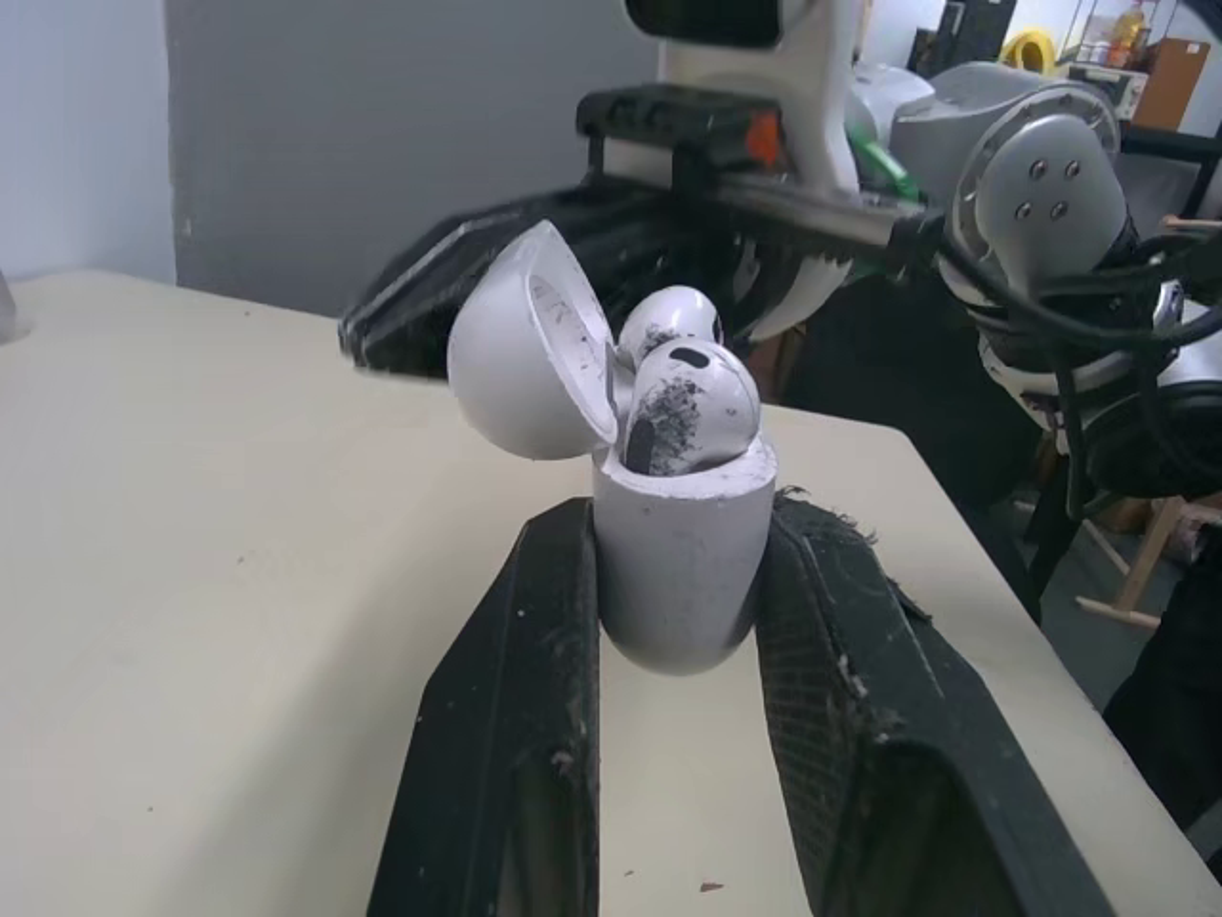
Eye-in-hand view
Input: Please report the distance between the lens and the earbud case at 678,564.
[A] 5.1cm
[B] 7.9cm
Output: [B] 7.9cm
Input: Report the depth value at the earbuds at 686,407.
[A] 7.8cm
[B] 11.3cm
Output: [A] 7.8cm
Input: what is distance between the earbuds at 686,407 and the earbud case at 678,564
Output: 1.6cm
